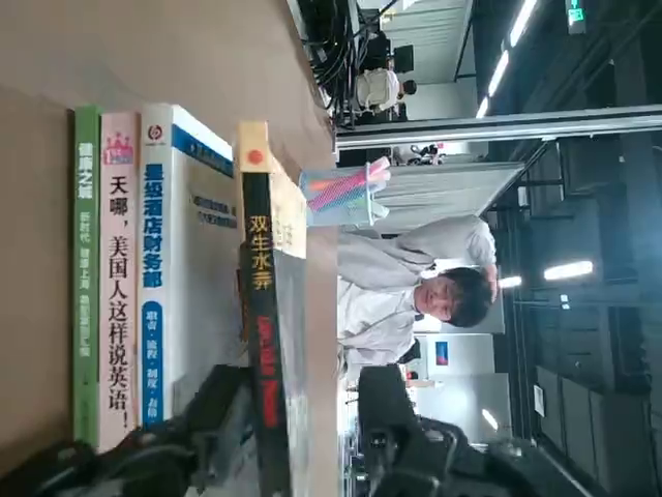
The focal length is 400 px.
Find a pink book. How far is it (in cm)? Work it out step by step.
Position in the image: (119, 280)
Edges: (100, 280), (136, 280)
Span in the image = 136 - 100 = 36 px
Actual span ≈ 1.5 cm
Distance from the camera = focal length * actual span / span in the image = 400 * 1.5 / 36 = 16.7 cm
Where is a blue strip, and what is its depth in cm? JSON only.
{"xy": [153, 357], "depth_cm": 15.5}
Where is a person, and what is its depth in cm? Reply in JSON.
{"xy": [414, 291], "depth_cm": 133.5}
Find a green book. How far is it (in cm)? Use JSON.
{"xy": [86, 299], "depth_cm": 16.0}
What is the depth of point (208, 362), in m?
0.185
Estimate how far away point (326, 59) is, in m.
0.687
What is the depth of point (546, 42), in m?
4.531
